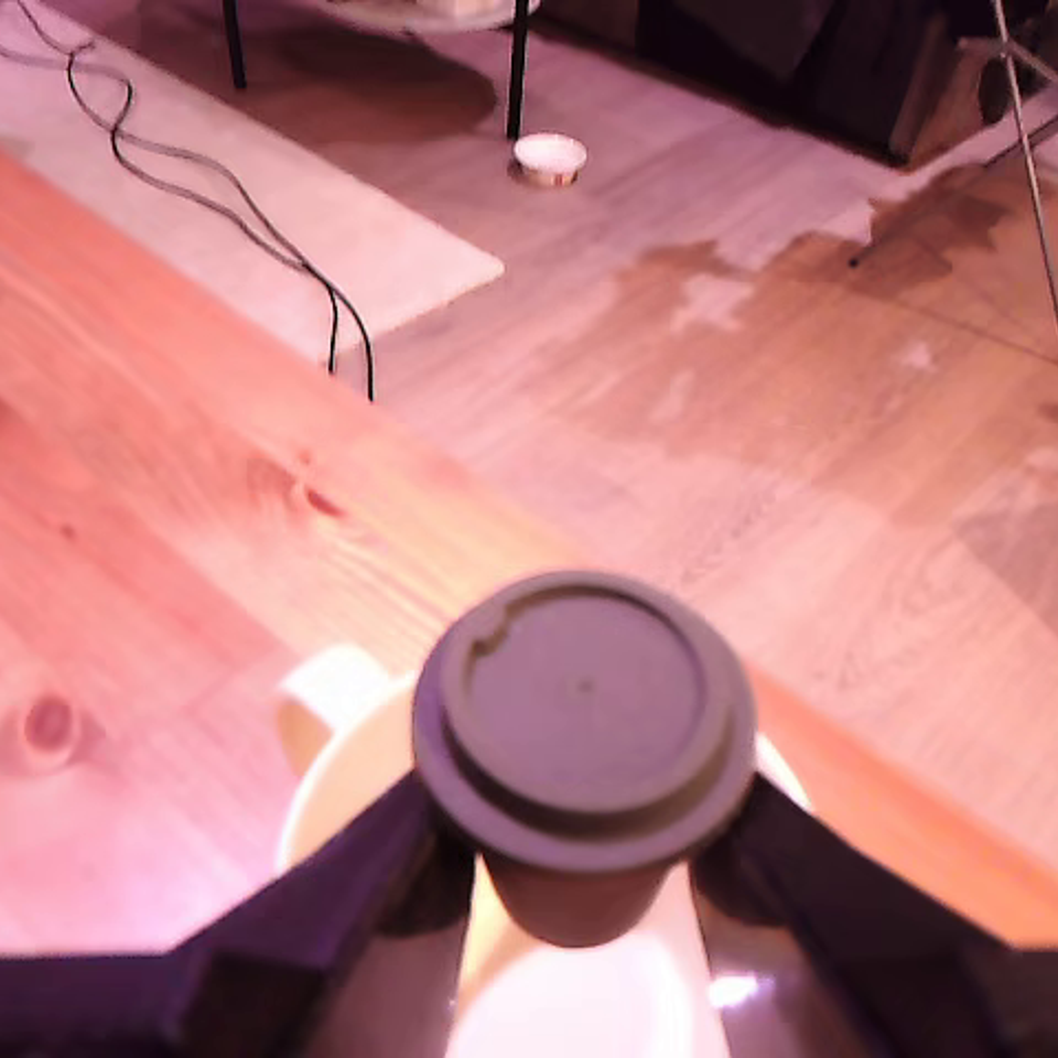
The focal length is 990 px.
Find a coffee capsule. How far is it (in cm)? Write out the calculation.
Position in the image: (585, 724)
Endpoints: (411, 724), (757, 724)
Apparent size = 757 − 411 = 346 px
Real size ≈ 3.5 cm
Distance = focal length × real size ÷ apparent size = 990 × 3.5 ÷ 346 = 10.0 cm
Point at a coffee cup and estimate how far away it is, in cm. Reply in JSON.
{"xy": [342, 761], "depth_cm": 15.7}
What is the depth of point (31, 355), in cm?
33.9
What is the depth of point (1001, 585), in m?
1.305
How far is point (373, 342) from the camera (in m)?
1.550
